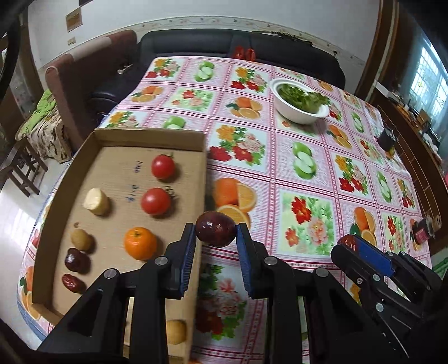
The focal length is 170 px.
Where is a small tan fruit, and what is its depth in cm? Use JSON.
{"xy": [81, 239], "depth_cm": 15.2}
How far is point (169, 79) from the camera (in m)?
0.395
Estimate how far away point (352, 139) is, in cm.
34.2
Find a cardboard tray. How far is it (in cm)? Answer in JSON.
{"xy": [148, 133], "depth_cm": 24.7}
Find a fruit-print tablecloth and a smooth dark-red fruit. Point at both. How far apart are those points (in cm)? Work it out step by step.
Fruit-print tablecloth: pixel (308, 156), depth: about 28.4 cm
Smooth dark-red fruit: pixel (216, 229), depth: about 10.8 cm
Gap across the image: about 18.9 cm
Depth gap = 28.4 - 10.8 = 17.6 cm
Straight-line distance = sqrt(gap across the image^2 + depth gap^2) = sqrt(18.9^2 + 17.6^2) = 25.8 cm
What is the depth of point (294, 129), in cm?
32.6
